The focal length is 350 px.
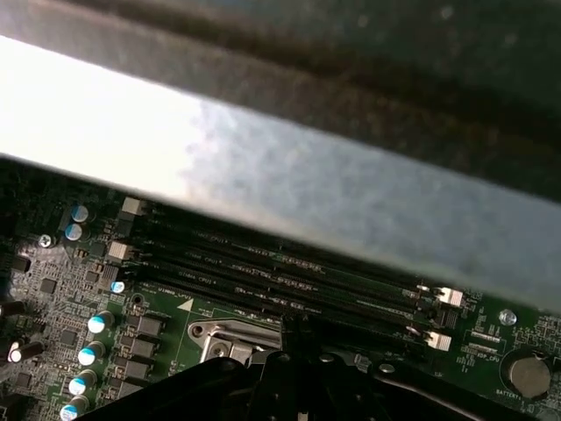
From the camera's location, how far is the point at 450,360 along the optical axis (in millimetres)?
172

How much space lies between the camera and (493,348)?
6.81 inches

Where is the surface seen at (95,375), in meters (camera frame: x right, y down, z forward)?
(-0.089, 0.077, 0.166)

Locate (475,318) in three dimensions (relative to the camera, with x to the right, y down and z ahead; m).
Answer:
(0.099, 0.051, 0.174)

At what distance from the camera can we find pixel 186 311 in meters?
0.169

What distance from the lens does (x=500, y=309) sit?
17.4cm

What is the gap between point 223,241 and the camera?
6.67 inches

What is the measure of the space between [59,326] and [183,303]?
0.202 feet

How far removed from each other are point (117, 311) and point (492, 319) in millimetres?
187

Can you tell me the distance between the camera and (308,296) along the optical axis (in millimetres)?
169

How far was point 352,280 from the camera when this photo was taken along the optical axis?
170 mm

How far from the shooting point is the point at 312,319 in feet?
0.542

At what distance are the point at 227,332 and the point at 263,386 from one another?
0.081 m

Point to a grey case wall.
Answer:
[307,194]

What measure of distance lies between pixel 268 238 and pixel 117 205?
7.7 cm
